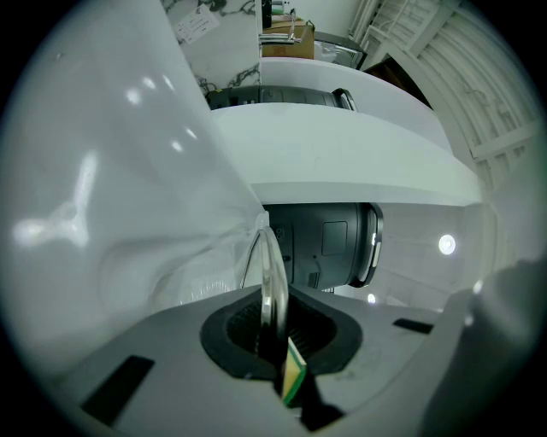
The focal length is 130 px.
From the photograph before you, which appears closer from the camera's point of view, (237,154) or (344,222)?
(237,154)

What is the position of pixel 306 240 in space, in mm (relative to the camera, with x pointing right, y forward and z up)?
(134, 543, -95)

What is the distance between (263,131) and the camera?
248mm

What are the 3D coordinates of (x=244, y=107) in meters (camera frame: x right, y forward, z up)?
(-0.076, 0.252, 0.268)

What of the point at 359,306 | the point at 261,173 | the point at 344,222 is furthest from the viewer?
the point at 344,222

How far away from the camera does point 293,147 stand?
0.246 meters

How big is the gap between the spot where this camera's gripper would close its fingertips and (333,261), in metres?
0.554

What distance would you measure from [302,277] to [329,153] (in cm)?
53.6

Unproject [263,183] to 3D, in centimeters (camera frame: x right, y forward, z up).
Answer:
(-2.2, 24.3, 6.6)

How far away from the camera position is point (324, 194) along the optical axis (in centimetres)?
34.3

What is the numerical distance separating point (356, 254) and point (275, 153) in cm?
61.4

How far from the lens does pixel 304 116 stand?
0.826 ft

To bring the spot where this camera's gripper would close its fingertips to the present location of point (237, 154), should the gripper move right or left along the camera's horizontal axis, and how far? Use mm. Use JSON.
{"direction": "left", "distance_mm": 86}

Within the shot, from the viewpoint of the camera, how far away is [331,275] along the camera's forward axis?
585 millimetres

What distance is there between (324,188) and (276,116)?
0.201 metres

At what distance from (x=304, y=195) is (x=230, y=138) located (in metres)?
0.244

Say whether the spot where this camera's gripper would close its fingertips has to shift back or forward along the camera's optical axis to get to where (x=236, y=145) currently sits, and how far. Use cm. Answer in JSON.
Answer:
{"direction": "forward", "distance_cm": 13.5}

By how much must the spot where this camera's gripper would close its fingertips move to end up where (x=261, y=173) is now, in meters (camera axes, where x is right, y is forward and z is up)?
(-0.035, 0.130, 0.140)

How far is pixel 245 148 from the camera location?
0.244 metres

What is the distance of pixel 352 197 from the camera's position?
40.1cm

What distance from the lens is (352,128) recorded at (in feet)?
0.830

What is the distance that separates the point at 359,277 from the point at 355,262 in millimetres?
118

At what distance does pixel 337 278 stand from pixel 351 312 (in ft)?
2.166

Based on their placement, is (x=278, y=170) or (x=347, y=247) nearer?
(x=278, y=170)

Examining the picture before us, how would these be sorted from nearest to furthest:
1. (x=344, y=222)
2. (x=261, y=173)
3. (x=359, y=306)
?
(x=359, y=306)
(x=261, y=173)
(x=344, y=222)

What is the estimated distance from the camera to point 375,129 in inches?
10.07
